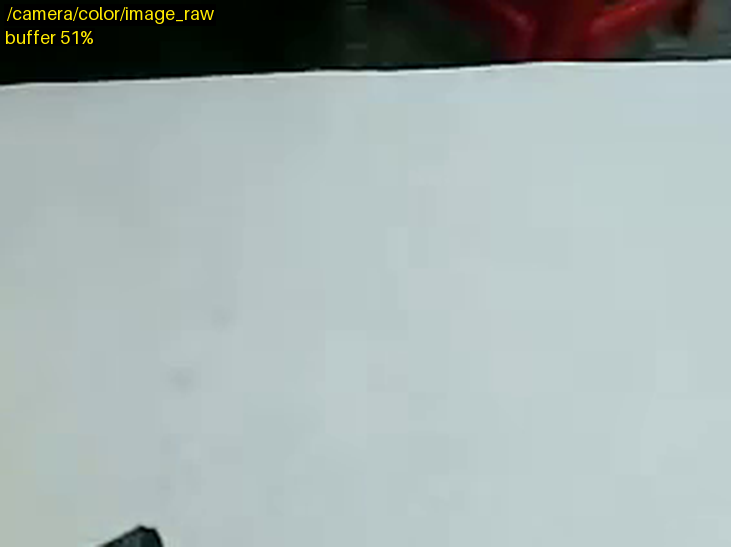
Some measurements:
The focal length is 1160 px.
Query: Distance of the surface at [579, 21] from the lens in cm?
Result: 121.8 centimetres
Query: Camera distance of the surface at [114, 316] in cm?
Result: 42.9 centimetres
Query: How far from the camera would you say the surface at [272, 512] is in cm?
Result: 39.5 centimetres
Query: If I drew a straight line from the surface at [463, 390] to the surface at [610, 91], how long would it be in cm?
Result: 16.0 centimetres
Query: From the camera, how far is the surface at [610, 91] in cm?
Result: 51.7 centimetres
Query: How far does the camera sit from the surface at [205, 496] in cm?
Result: 39.5 centimetres
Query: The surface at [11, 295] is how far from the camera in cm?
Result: 42.9 centimetres
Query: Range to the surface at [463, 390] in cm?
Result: 43.1 centimetres
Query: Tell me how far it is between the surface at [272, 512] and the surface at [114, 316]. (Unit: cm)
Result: 9.7 centimetres
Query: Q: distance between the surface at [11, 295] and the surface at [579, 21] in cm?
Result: 89.6 centimetres
